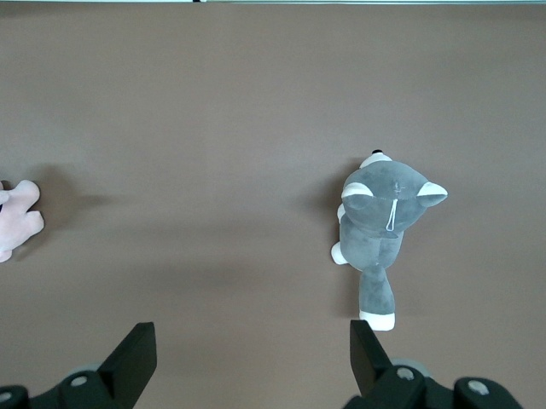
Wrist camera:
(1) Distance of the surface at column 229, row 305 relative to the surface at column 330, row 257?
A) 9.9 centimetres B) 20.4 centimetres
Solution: B) 20.4 centimetres
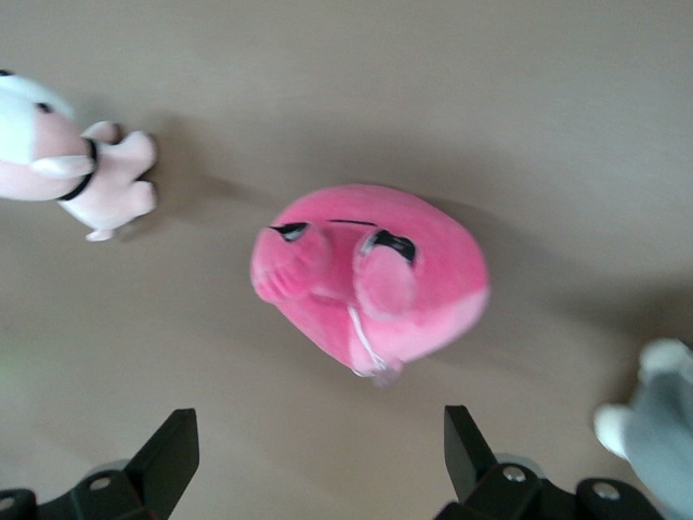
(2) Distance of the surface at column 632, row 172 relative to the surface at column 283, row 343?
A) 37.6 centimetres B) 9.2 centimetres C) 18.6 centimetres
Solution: A) 37.6 centimetres
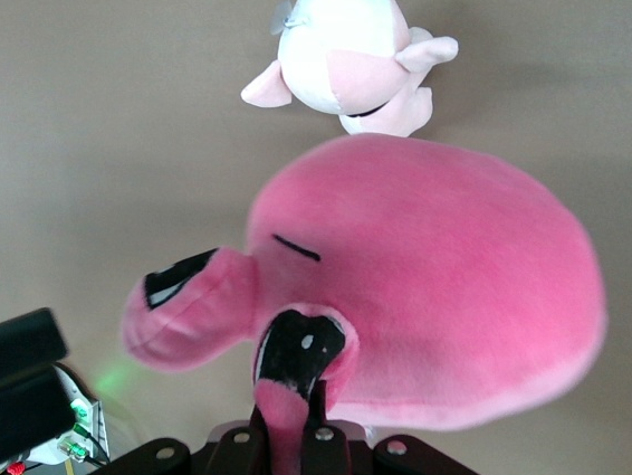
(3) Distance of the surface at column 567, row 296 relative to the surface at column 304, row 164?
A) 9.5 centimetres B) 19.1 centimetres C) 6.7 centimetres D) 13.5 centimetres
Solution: D) 13.5 centimetres
